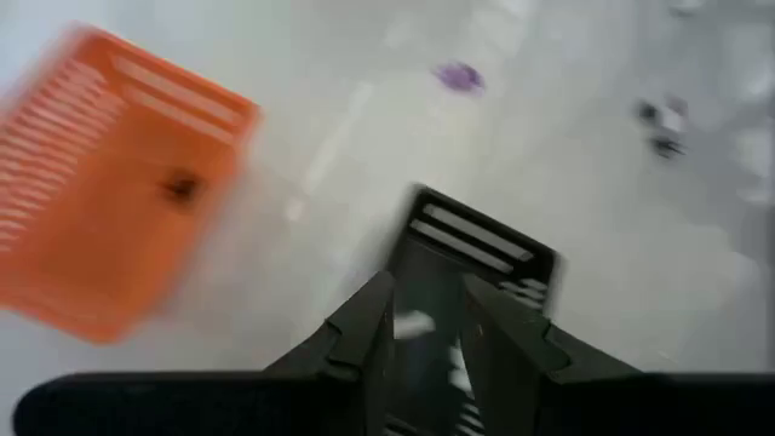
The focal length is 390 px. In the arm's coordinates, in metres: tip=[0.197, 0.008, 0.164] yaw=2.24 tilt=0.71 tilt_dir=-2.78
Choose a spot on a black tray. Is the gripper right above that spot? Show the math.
Black tray: pixel (486, 248)
Going straight down, the gripper lands at: (343, 327)
Gap right in the image ~ 0.094 m
Gap up in the image ~ 0.053 m
Image right, in the arm's axes = (cos(yaw), sin(yaw)) = (cos(2.24), sin(2.24)) = (-0.620, 0.784)
Image up, in the arm's axes = (-sin(yaw), cos(yaw)) = (-0.784, -0.620)
Move = gap right * image right + gap up * image up = 0.094 * (-0.620, 0.784) + 0.053 * (-0.784, -0.620) = (-0.100, 0.041) m
New position = tip + move = (0.197, 0.008) + (-0.100, 0.041) = (0.097, 0.049) m
Length of the move = sqrt((-0.100)**2 + 0.041**2) = 0.108 m
Lined up (within 0.02 m)? 0.108 >= 0.02, so no
